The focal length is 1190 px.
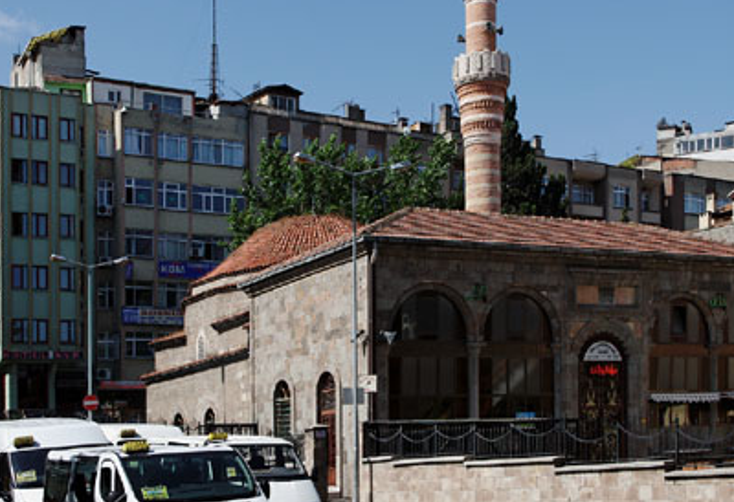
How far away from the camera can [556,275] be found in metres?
36.0

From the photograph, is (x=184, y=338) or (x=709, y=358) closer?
(x=709, y=358)

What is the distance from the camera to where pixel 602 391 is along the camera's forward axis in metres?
36.4

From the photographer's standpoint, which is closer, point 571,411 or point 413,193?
point 571,411

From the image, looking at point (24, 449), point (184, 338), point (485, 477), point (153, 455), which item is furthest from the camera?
point (184, 338)

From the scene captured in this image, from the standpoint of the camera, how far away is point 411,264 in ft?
111

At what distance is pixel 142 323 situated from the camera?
66951mm

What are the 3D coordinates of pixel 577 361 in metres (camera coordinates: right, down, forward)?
(6.32, 3.34, 36.04)

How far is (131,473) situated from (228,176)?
57.8 m

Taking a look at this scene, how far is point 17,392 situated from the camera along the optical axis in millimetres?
63910

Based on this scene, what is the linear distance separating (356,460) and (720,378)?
13.9m

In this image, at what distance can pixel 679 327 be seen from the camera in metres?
38.0

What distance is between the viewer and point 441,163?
213ft

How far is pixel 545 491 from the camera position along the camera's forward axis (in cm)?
2412

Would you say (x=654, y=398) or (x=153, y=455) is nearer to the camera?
(x=153, y=455)

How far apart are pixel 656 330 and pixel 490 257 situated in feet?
20.8

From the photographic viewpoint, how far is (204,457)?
15.2 meters

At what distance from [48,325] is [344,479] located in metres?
36.0

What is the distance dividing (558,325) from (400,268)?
219 inches

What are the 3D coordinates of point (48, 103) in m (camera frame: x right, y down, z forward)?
(-17.51, -8.13, 65.29)

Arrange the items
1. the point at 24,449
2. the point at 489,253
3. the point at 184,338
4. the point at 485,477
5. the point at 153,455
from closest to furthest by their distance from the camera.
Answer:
the point at 153,455 < the point at 24,449 < the point at 485,477 < the point at 489,253 < the point at 184,338

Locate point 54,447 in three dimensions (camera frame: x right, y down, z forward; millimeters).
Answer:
(-5211, 3286, 19740)

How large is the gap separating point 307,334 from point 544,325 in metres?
7.26
